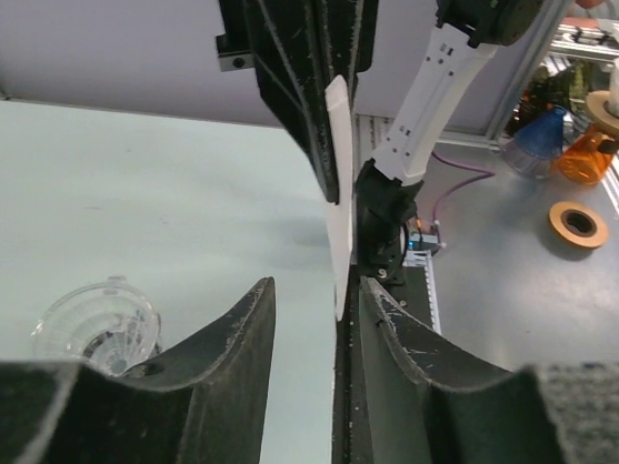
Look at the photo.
1. Camera-to-pixel (602, 132) range?
759 millimetres
2. How far away does pixel (16, 416) sit from the point where this was shot?
32 millimetres
3. Checking: how far is pixel (341, 225) from my camera right now?
191 millimetres
4. Checking: how far is pixel (579, 265) from my camera right now?
707 millimetres
5. How distant is pixel (341, 225) from pixel (602, 132)?
785 millimetres
6. Is the distance from the camera to pixel (308, 355) smaller than the distance from the camera to pixel (195, 11)? (yes/no)
yes
7. Depth to pixel (142, 326), please.
419 millimetres
